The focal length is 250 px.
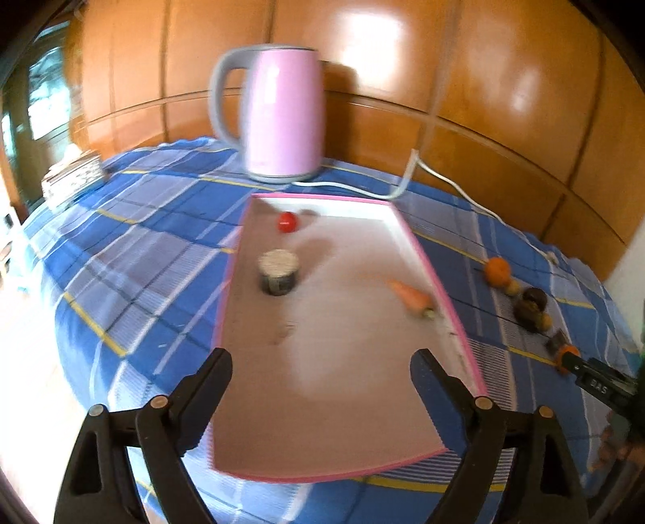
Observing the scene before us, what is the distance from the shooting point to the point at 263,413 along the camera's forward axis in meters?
0.148

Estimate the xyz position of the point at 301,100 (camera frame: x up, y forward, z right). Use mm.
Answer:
(276, 307, -28)

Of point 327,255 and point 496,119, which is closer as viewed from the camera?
point 327,255

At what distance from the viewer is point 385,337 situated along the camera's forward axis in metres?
0.203

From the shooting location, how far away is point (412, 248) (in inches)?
10.41

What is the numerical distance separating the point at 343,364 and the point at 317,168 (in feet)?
1.151

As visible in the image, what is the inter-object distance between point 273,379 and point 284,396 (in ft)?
0.049

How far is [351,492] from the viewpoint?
0.117 metres

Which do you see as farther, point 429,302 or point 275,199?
point 275,199

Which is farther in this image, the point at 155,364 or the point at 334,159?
the point at 334,159

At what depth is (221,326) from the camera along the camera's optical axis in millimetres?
162

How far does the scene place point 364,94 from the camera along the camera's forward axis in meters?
0.406

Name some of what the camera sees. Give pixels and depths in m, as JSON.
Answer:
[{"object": "pink kettle", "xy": [278, 113], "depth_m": 0.311}, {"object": "red ball-shaped fruit", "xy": [287, 221], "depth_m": 0.277}, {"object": "pink-rimmed tray", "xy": [435, 284], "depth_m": 0.219}, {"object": "small jar", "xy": [278, 271], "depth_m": 0.207}, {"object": "carrot", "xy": [413, 299], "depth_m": 0.217}]

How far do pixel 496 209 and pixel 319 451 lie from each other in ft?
1.959

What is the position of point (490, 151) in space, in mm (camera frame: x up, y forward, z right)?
(278, 385, 365)

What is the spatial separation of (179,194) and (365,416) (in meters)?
0.419

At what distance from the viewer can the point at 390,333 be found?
20.6 cm

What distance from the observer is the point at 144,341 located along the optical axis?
16.9 cm
